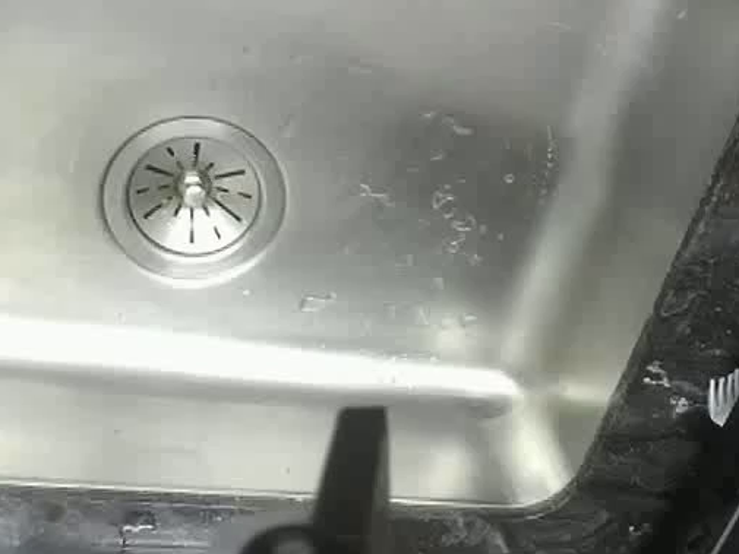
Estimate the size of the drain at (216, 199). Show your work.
Actual size ≈ 11.5 cm
Opposite edges: (101, 199), (283, 199)
Size in pixels = 283 − 101 = 182 px
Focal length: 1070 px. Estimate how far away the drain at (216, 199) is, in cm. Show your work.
Depth = focal length × actual size ÷ size in pixels = 1070 × 11.5 ÷ 182 = 67.6 cm
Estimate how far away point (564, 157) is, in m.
0.759
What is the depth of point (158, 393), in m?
0.736
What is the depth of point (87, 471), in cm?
66.7
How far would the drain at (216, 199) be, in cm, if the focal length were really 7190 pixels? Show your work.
Depth = focal length × actual size ÷ size in pixels = 7190 × 11.5 ÷ 182 = 454.3 cm
